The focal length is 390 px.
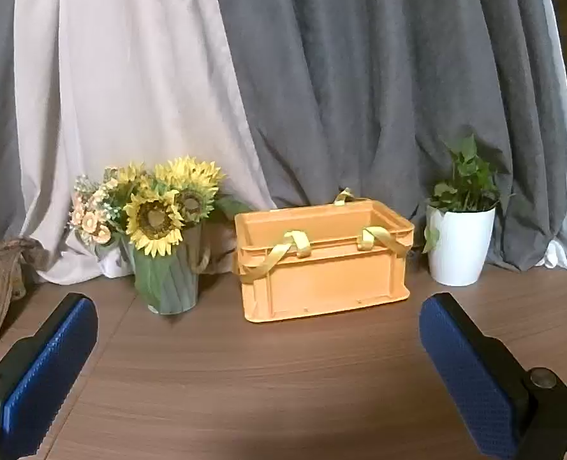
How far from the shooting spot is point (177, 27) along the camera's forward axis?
63.6 centimetres

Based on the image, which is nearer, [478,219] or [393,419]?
[393,419]

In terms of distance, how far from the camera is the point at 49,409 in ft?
0.242

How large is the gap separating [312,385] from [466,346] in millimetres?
447

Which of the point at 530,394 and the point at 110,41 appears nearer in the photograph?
the point at 530,394

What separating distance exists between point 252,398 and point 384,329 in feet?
0.802

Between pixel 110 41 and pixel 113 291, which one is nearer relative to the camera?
pixel 110 41

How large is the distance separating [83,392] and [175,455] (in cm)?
18.2

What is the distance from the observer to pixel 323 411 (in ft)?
1.473

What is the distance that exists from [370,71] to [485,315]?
51.5cm

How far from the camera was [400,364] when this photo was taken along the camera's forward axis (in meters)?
0.519

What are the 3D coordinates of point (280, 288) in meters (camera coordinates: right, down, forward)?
(-0.004, 0.095, 0.635)

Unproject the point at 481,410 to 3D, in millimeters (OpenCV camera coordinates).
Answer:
(45, 43, 75)

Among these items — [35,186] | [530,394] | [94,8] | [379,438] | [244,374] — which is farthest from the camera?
[35,186]

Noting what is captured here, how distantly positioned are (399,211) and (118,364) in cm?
60.5

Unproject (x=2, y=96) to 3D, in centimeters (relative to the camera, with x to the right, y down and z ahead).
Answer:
(-61.4, -27.6, 66.1)

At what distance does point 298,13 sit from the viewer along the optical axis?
662 mm

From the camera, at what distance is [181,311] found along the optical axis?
686 mm

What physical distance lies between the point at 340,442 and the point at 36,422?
404mm

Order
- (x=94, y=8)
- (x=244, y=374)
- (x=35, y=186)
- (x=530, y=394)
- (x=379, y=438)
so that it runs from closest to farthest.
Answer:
(x=530, y=394)
(x=379, y=438)
(x=244, y=374)
(x=94, y=8)
(x=35, y=186)

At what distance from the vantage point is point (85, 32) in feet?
2.023

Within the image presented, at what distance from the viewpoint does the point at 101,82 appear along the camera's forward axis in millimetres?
653

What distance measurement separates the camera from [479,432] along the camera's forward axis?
0.075 metres
